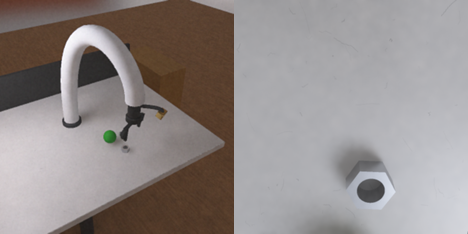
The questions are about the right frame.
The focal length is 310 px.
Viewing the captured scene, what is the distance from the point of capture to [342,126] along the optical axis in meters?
0.233

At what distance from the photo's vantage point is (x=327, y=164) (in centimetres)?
24.4

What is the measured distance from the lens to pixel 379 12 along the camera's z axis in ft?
0.678

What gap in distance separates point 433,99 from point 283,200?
14.2cm

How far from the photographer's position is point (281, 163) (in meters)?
0.242

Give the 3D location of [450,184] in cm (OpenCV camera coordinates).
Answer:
(8.0, 5.4, 25.3)

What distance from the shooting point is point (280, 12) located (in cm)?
20.5

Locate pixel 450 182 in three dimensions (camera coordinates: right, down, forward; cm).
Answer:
(8.0, 5.2, 25.2)

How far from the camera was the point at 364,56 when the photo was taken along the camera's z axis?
8.50 inches

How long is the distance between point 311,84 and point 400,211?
0.128m

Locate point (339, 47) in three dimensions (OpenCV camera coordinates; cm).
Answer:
(-0.8, -4.7, 21.3)

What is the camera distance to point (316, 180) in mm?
248

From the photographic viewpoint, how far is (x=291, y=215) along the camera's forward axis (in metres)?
0.259

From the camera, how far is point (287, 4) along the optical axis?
0.203 m
